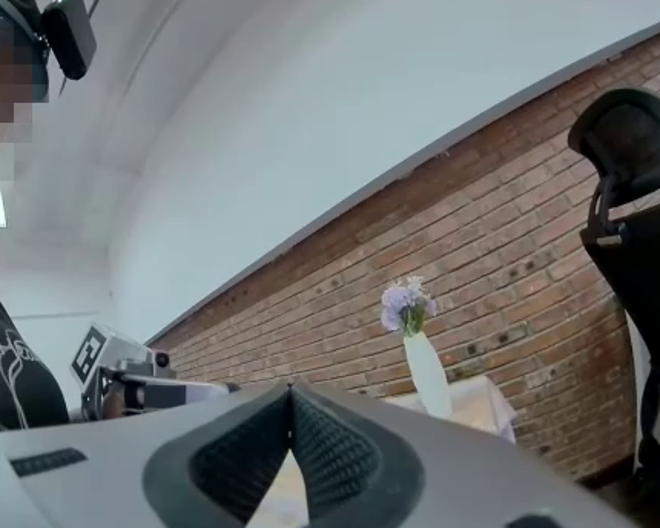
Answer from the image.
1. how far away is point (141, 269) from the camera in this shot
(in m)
1.740 m
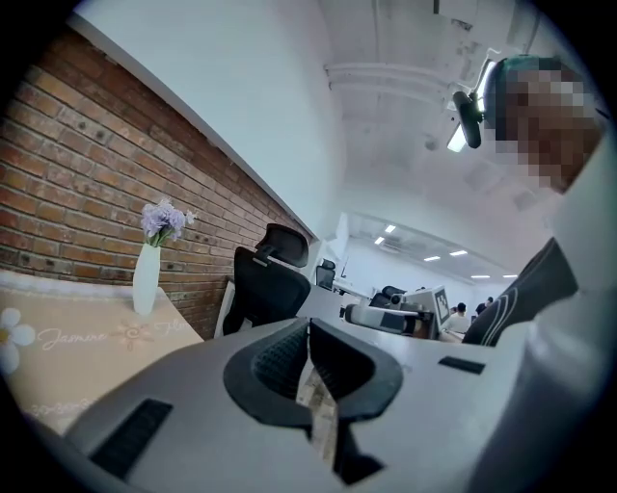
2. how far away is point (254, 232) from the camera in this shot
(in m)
1.158 m
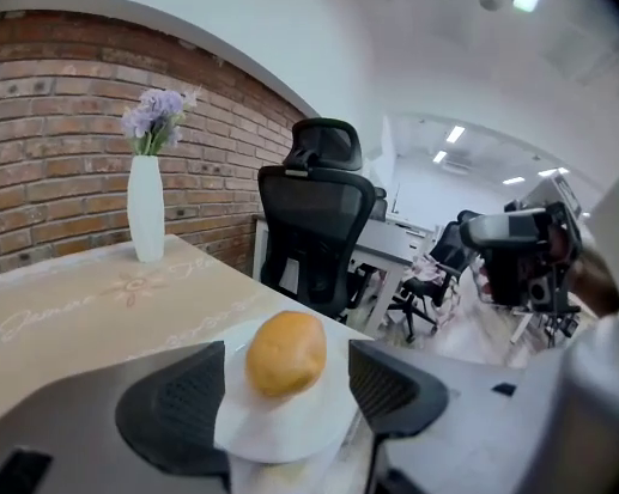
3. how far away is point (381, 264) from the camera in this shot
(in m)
0.734 m
